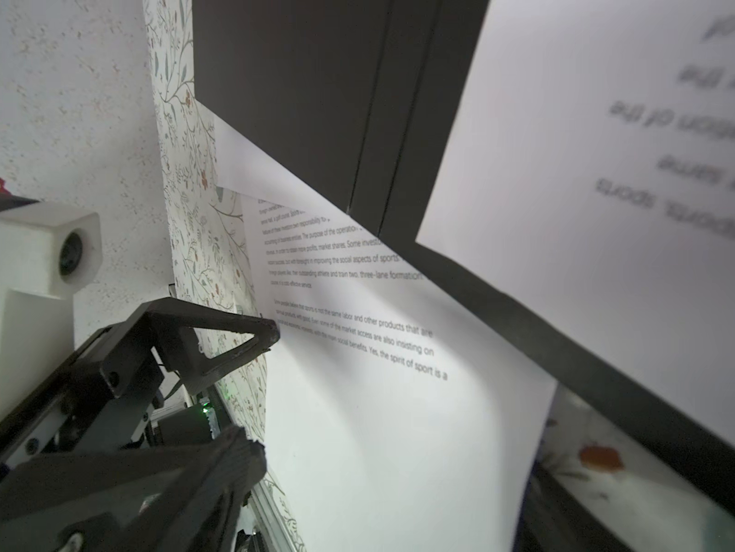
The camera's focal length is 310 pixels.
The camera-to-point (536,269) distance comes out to 7.6 cm.
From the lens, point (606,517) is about 7.6 cm away.
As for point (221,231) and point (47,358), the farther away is point (221,231).
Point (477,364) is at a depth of 9.6 cm.
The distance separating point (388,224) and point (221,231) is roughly 22.4 cm.
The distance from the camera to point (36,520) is 9.3 cm.
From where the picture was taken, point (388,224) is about 11.2 cm away.
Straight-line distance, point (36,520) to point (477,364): 14.0 cm.
